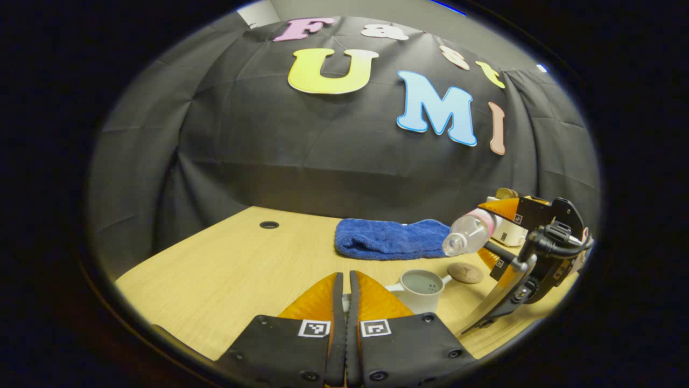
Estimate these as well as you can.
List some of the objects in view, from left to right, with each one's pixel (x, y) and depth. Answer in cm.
- blue towel: [356, 238]; 36.7 cm
- white mug: [413, 274]; 21.0 cm
- blue letter M: [420, 93]; 52.2 cm

